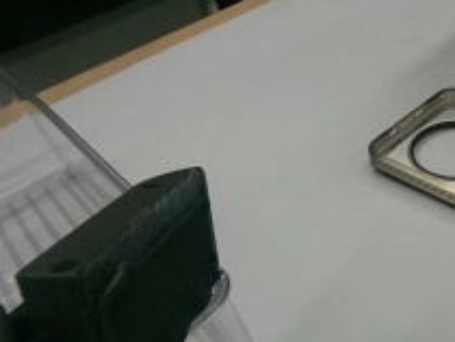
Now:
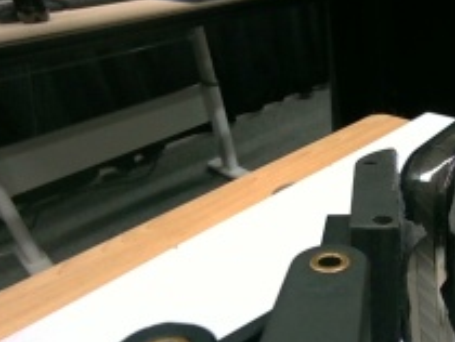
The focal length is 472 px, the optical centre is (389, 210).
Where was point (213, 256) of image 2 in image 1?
[197, 54]
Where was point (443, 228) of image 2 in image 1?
moved
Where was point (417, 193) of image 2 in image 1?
moved
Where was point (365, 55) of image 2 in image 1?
out of view
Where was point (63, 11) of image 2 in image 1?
out of view
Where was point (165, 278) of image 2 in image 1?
[153, 73]
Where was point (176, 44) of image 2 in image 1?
out of view
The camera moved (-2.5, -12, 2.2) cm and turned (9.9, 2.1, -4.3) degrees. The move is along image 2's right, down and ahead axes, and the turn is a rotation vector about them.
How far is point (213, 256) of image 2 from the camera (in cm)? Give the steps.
In image 1: (197, 54)
Lens distortion: small
Corrected for the turn = (197, 54) rotated by (-9.9, -2.1, 4.3) degrees = (194, 125)
Shift in y = 125 − 256 = -131 px
Pixels from centre = 125 − 210 = -85 px
Depth = (focal length × move down − pixels from centre × move ahead) ÷ shift = (472 × (-12) − (-85) × 2.2) ÷ (-131) = (-5664 − (-187)) ÷ (-131) = -5477 ÷ (-131) = 41.8 cm
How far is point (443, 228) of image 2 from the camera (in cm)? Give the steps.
In image 1: it moved, so can't triangulate
Estimated depth ≈ 9.1 cm
